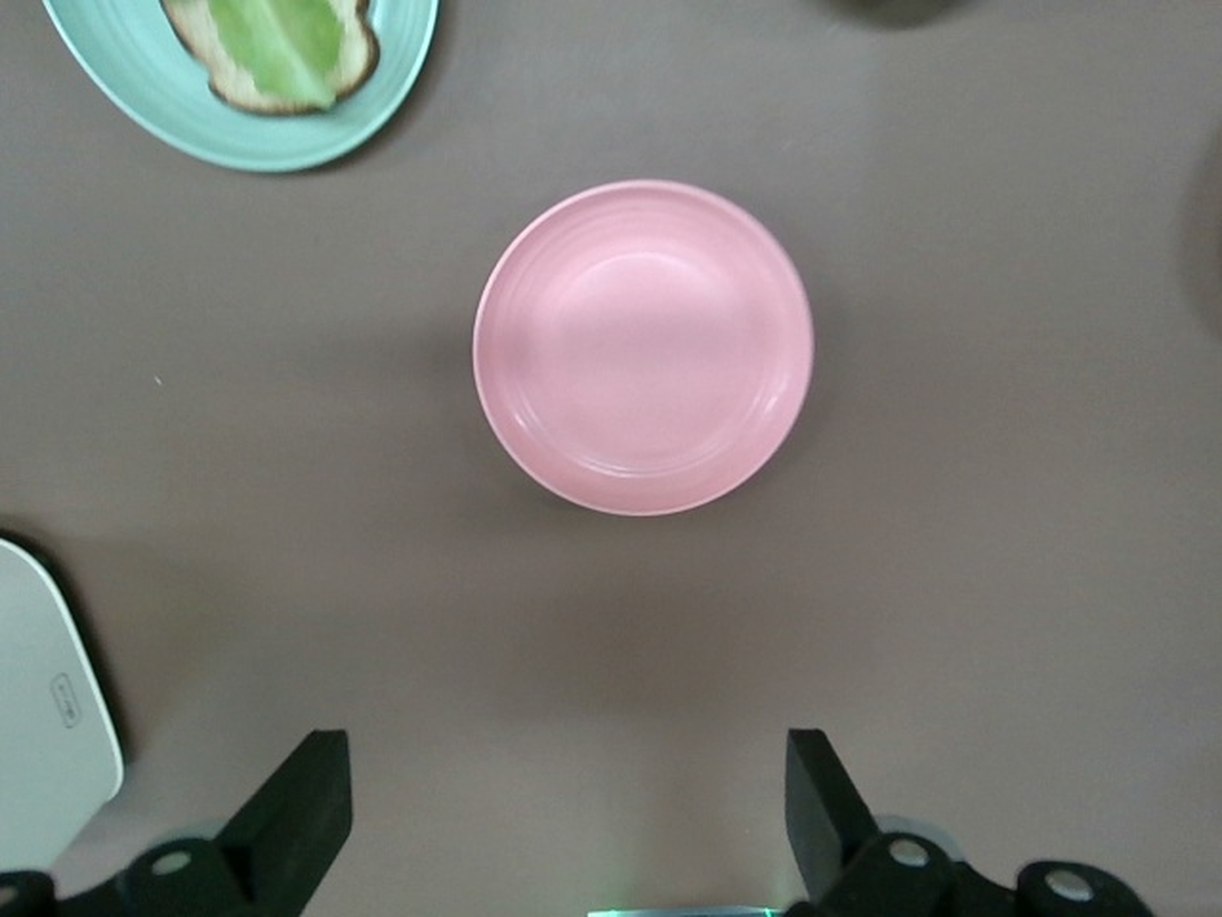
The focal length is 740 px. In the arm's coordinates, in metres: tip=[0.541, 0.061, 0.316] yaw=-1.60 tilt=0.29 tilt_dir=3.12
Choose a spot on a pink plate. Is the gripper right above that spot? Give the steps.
Pink plate: at (644, 344)
Going straight down, the gripper lands at: (597, 378)
Offset right in the image: about 0.029 m
Offset up in the image: about 0.020 m
Image right, in the arm's axes = (cos(yaw), sin(yaw)) = (cos(-1.60), sin(-1.60)) = (-0.029, -1.000)
Image up, in the arm's axes = (-sin(yaw), cos(yaw)) = (1.000, -0.029)
Move = offset right * image right + offset up * image up = 0.029 * (-0.029, -1.000) + 0.020 * (1.000, -0.029) = (0.019, -0.030) m
Target = tip + move = (0.541, 0.061) + (0.019, -0.030) = (0.560, 0.031) m
Distance to move = sqrt(0.019^2 + (-0.030)^2) = 0.036 m
Lined up (within 0.02 m)? 0.036 >= 0.02, so no
